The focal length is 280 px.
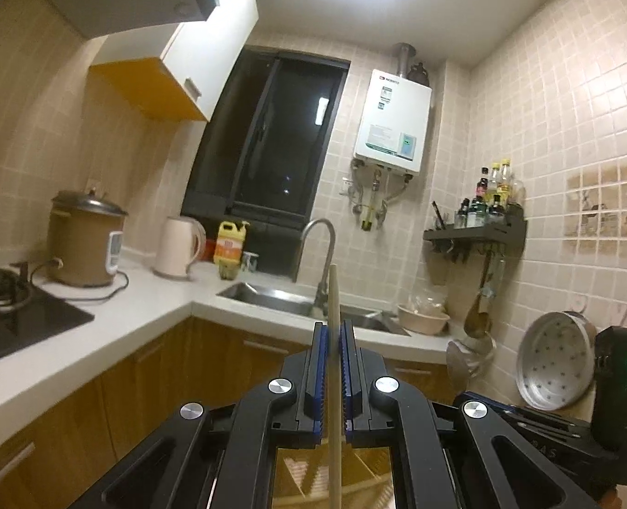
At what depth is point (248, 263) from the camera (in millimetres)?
1466

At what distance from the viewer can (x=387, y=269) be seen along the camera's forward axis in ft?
4.799

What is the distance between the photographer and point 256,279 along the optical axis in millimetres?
1406

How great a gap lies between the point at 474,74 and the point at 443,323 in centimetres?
145.2

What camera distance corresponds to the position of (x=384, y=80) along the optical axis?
1.286m

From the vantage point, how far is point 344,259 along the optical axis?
145.7cm

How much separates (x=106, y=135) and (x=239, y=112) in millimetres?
832

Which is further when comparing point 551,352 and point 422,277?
point 422,277

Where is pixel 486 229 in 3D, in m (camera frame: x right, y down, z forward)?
(0.541, -0.082, 0.773)

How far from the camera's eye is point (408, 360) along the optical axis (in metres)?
0.869

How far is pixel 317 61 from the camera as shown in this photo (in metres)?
1.429

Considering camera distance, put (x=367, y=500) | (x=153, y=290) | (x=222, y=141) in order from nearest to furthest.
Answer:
(x=367, y=500), (x=153, y=290), (x=222, y=141)

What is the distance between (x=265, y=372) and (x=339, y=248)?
782 millimetres

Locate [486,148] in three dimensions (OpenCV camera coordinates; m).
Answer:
(0.811, -0.515, 1.104)

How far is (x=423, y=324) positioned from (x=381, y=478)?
91.8cm

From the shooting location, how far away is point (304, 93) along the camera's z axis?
4.862 ft

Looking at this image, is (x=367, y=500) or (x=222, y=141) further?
(x=222, y=141)

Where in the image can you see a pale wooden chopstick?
(334,297)
